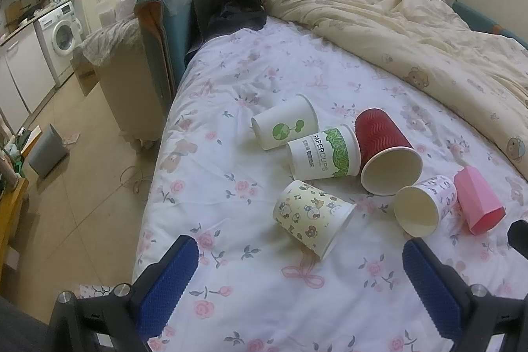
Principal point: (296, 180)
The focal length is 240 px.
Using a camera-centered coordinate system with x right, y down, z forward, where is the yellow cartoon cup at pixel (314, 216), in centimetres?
[1.4, 4.4, 23.0]
